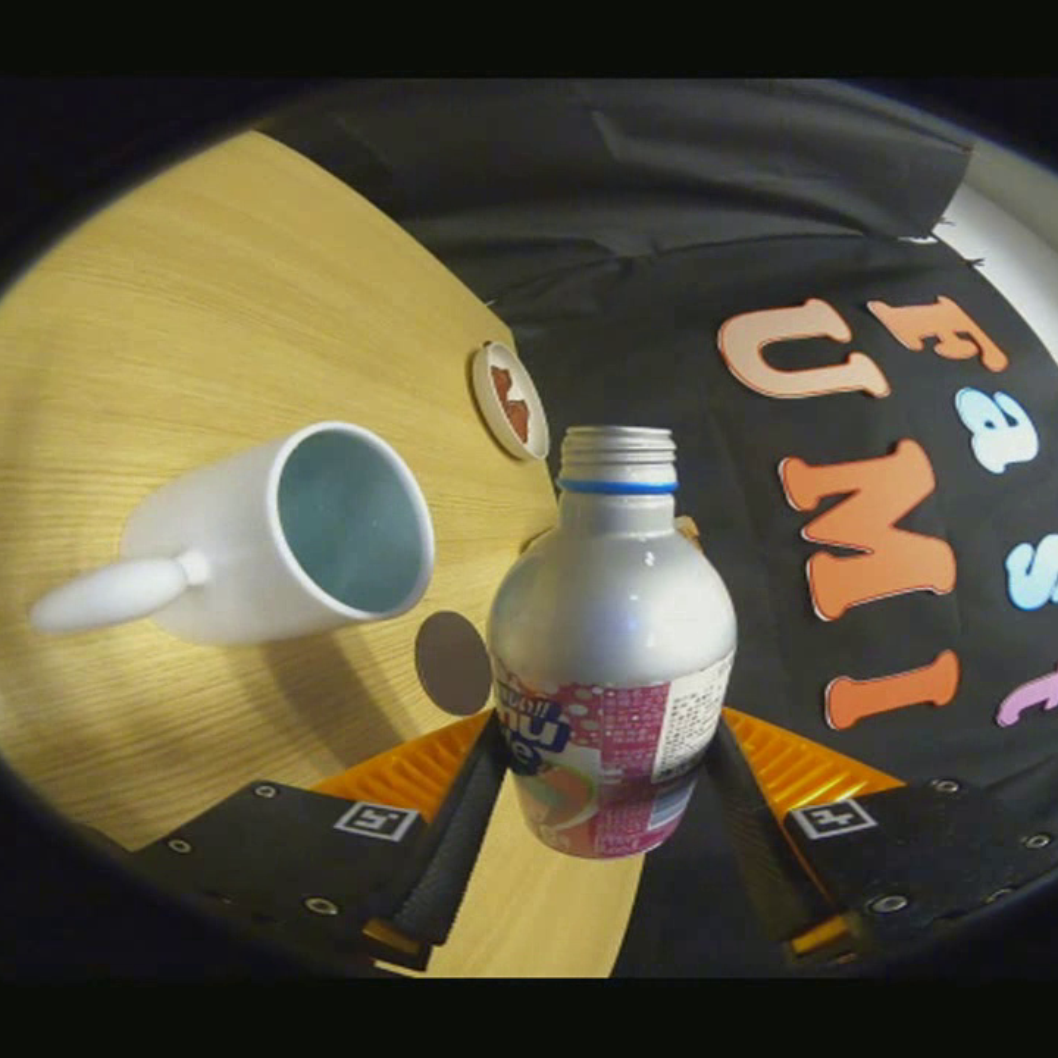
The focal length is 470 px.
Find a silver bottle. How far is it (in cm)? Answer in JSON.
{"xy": [610, 614], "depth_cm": 10.1}
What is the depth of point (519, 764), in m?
0.124
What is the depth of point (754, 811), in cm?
8.5
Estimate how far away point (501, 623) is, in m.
0.113
